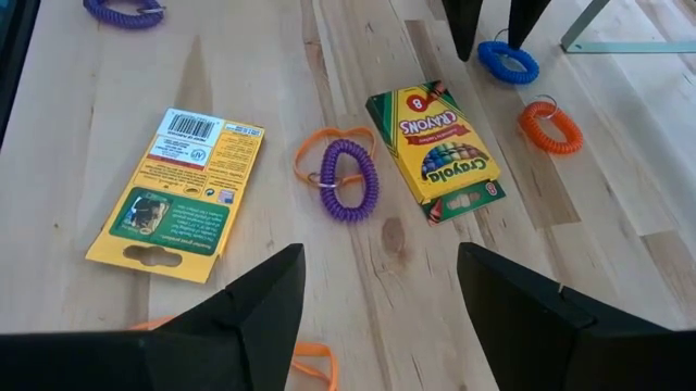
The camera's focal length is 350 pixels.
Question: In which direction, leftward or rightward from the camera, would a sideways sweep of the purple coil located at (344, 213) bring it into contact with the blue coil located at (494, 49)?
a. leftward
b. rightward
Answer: b.

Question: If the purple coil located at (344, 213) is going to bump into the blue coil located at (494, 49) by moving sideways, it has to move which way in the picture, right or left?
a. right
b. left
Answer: a.

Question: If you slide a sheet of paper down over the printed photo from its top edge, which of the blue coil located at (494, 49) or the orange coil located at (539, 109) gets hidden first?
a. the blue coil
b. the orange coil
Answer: a.

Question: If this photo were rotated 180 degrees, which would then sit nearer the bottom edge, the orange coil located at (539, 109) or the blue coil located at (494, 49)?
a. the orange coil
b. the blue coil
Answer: b.

